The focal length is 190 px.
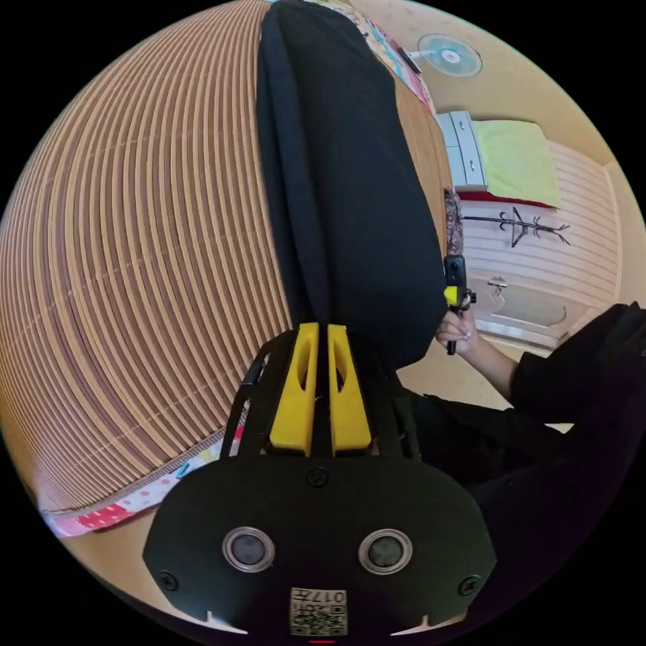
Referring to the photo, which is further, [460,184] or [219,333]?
[460,184]

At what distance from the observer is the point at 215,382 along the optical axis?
0.211m

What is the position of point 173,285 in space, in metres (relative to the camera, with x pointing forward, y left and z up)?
(0.158, 0.162, 0.047)

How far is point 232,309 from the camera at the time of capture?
21.2 cm

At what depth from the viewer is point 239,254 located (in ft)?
0.667

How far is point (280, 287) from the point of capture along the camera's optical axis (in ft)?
0.835

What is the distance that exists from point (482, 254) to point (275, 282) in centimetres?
265.1

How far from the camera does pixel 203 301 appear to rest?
186 mm

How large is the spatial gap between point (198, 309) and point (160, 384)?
0.325ft

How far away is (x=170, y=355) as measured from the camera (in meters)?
0.167

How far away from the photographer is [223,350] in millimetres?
212

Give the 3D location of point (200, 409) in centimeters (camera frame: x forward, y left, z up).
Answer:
(19.9, 16.2, -10.2)

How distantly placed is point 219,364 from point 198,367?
0.027 metres

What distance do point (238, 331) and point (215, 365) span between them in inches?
2.02

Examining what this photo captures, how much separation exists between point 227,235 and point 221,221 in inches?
0.70

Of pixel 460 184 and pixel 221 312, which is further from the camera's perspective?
pixel 460 184

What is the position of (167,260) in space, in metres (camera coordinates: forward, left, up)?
(0.147, 0.165, 0.072)

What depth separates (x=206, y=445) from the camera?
0.673ft

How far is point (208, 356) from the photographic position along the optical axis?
0.201m

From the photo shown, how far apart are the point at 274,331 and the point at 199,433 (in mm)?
180
